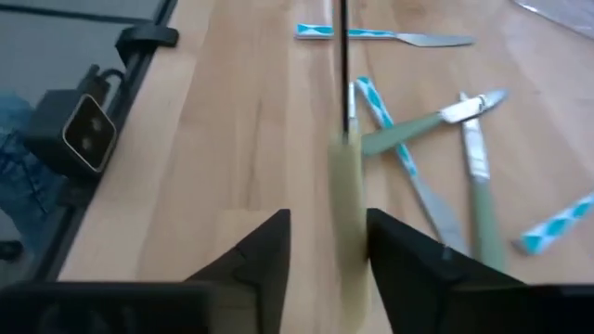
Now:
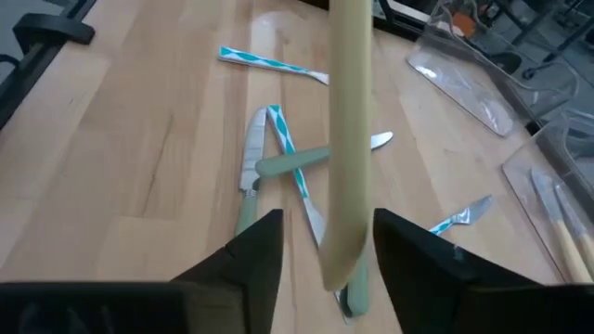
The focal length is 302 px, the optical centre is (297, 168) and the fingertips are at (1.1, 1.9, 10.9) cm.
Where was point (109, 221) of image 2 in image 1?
[217, 216]
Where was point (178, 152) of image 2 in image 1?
[271, 139]
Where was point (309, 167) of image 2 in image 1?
[414, 139]
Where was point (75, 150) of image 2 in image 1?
[179, 149]
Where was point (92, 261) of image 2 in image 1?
[205, 254]
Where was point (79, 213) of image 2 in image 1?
[190, 210]
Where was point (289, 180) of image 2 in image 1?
[391, 157]
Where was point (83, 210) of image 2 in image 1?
[193, 206]
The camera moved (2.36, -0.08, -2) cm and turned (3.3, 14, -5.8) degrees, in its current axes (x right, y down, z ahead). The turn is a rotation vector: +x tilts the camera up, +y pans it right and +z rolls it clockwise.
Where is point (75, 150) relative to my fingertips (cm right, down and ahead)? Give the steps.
Match in image 1: (179, 149)
Lens distortion: small, but there's too little parallax to triangulate reliably
Depth by eye ≈ 23.6 cm
Right of the camera ≈ -17.6 cm
Down from the camera ≈ -1.4 cm
From the fingertips = (right, down, depth) - fingertips = (-17.6, -1.4, 23.6) - (1.1, 1.9, 10.9) = (-18.7, -3.3, 12.7) cm
Between the fingers? no
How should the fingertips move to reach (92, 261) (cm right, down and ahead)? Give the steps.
Match in image 1: (205, 254)
Lens distortion: small, but there's too little parallax to triangulate reliably
Depth by eye ≈ 19.6 cm
Right of the camera ≈ -13.5 cm
Down from the camera ≈ 6.1 cm
From the fingertips = (right, down, depth) - fingertips = (-13.5, 6.1, 19.6) - (1.1, 1.9, 10.9) = (-14.6, 4.2, 8.7) cm
Between the fingers? no
